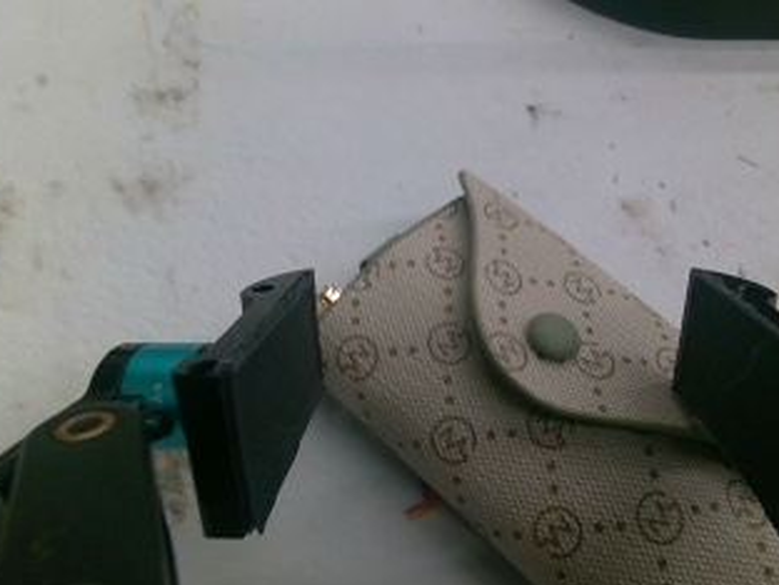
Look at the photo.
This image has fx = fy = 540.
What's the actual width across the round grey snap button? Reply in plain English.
Probably around 1.0 cm.
